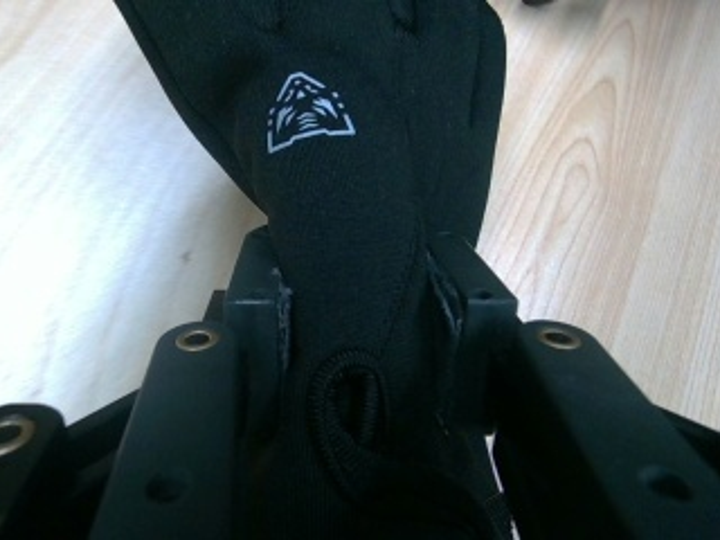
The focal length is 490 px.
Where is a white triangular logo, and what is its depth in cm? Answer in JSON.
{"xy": [311, 109], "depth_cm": 9.6}
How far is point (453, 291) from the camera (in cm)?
8.6
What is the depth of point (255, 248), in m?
0.10
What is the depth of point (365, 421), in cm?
8.4
